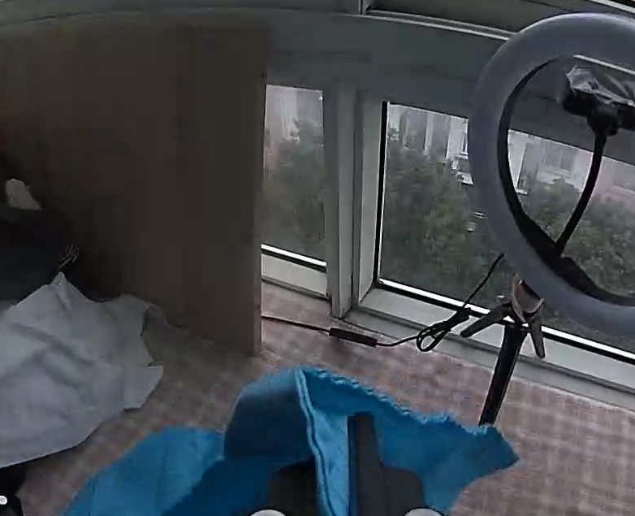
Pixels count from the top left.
Please give distance of pixel column 343, row 77 from pixel column 380, row 275. [metres]

Around 0.331 m.

Which is the far one, pixel column 377, row 218 or pixel column 476, row 43?

Pixel column 377, row 218.

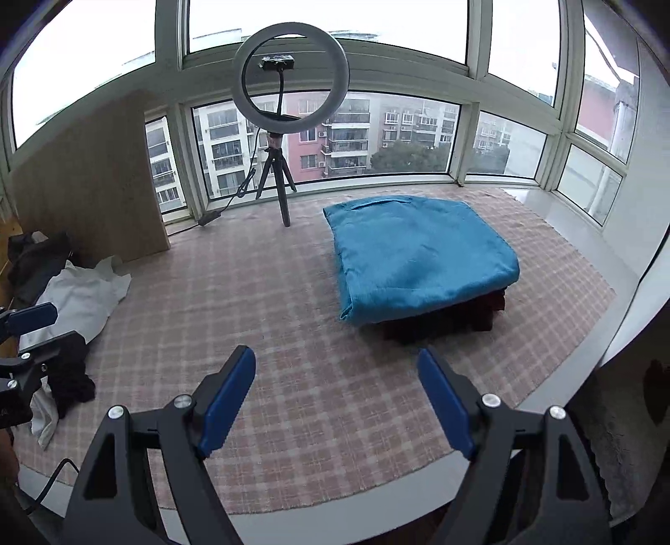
Please give distance of pixel column 163, row 143 from pixel column 204, row 399. [metres]

Around 0.773 m.

Which is the far one, pixel column 163, row 143 or pixel column 126, row 286?

Pixel column 163, row 143.

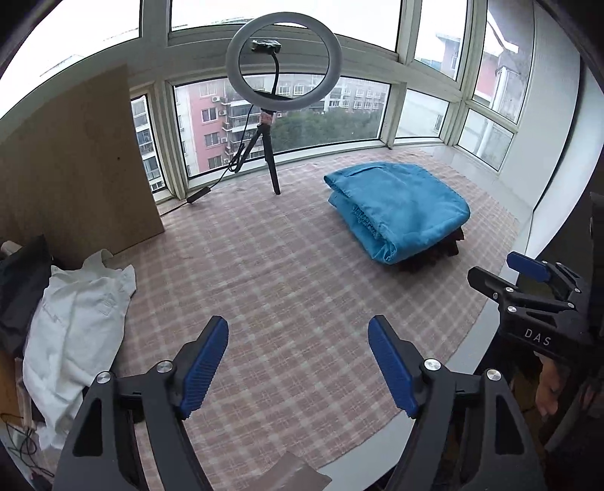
Please give distance of pixel column 261, row 223 from pixel column 232, row 343. [metres]

Around 0.284 m.

Which is the far one, pixel column 316, row 159 or pixel column 238, row 212?

Pixel column 316, row 159.

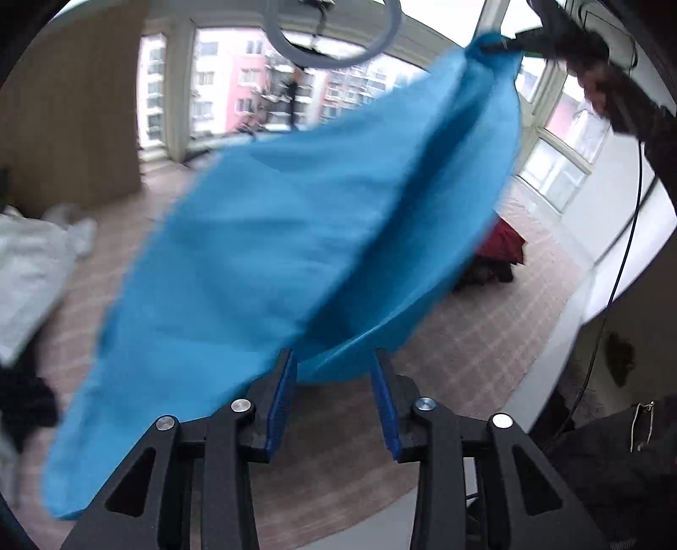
Please give distance of pixel column 201, row 111 from pixel column 171, row 185. [metres]

Around 0.217 m.

Which is the far one, pixel column 171, row 185 or pixel column 316, row 433?

Pixel column 171, row 185.

